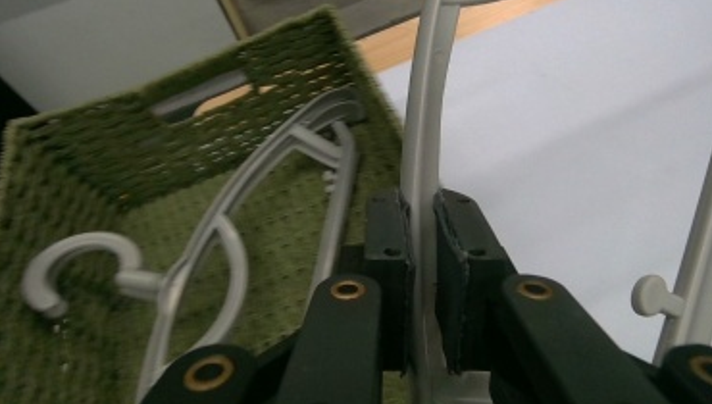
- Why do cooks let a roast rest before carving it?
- Resting helps the meat hold on to its juices when it's cut.
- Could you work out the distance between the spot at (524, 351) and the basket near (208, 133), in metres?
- Approximately 0.360m.
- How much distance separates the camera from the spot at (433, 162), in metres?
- Approximately 0.103m.
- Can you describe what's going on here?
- A dark gripper is holding a grey plastic piece upright between its jaws. To the left is a green woven basket with a grey plastic hanger in it, and a pale surface stretches out to the right. Part of another grey plastic piece shows at the right edge.
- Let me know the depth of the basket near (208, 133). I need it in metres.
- Approximately 0.375m.
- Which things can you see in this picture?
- Green woven basket, grey plastic hangers, black gripper, white surface
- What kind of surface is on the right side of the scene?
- A plain, pale white surface
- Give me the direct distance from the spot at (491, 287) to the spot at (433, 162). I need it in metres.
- Approximately 0.038m.
